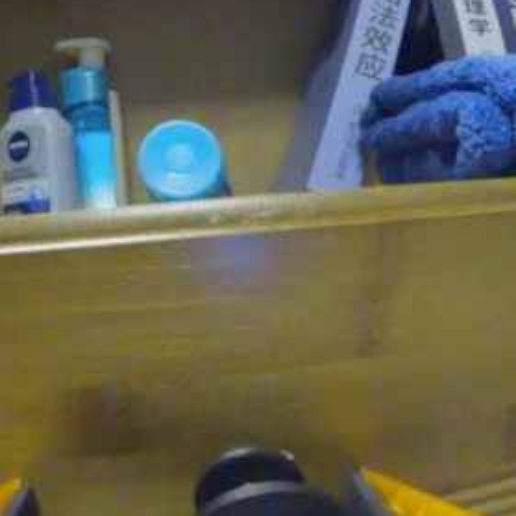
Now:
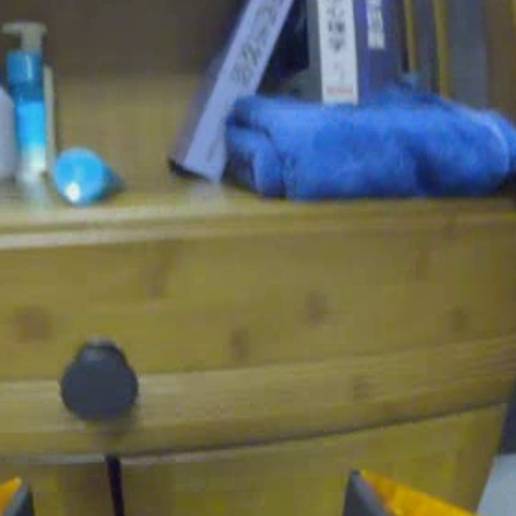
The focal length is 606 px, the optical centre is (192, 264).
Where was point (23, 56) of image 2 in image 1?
[81, 73]
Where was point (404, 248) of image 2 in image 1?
out of view
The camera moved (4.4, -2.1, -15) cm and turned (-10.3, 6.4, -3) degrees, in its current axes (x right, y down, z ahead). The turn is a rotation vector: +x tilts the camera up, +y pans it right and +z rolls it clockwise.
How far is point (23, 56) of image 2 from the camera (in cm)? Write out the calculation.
In image 1: (81, 73)
Lens distortion: too large to triangulate
Estimated depth ≈ 55.0 cm
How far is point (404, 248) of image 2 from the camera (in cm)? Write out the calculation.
In image 1: out of view, so can't triangulate
Estimated depth ≈ 32.2 cm
